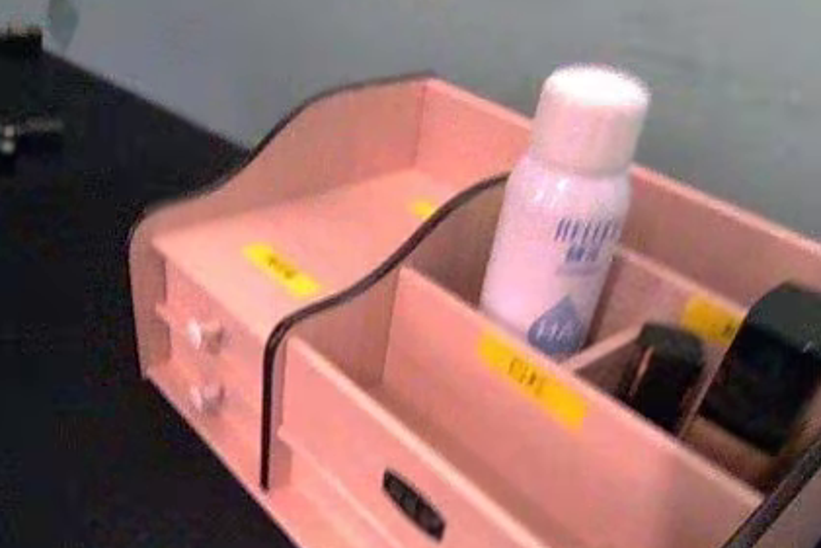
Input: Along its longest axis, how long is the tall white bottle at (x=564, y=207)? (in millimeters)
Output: About 98 mm, I think.
